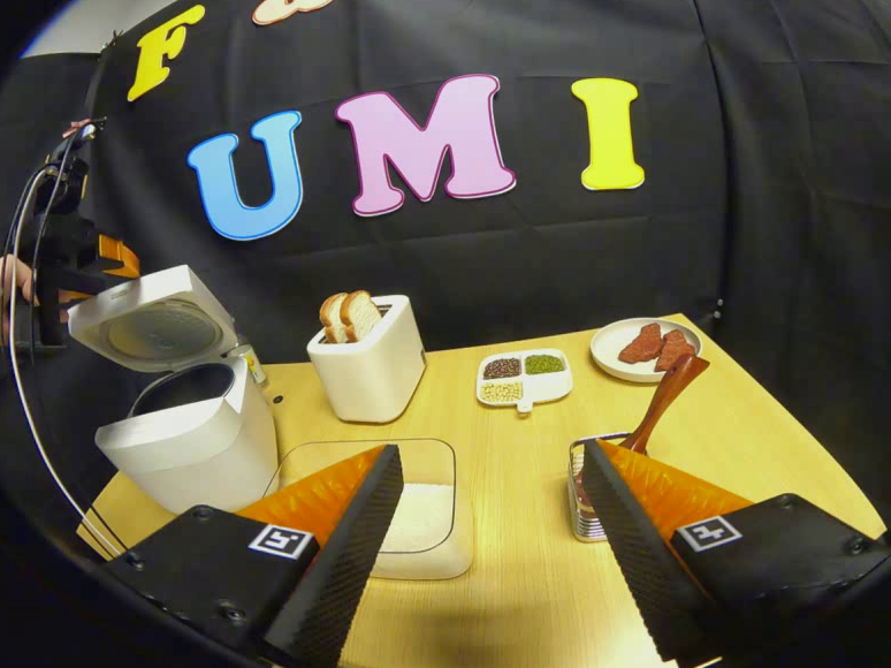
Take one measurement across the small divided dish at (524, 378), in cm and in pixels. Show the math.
True span ≈ 16.1 cm
Edge pixels: (476, 388), (572, 377)
Apparent span = √((572 - 476)² + (388 - 377)²) = 97 px
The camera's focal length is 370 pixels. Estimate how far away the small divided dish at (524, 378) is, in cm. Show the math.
Depth = focal length × true span / apparent span = 370 × 16.1 / 97 = 61.4 cm
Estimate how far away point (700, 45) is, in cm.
67.3
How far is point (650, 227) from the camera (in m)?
0.829
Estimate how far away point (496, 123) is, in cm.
72.0
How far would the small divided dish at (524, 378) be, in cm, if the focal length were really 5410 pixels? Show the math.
Depth = focal length × true span / apparent span = 5410 × 16.1 / 97 = 897.9 cm
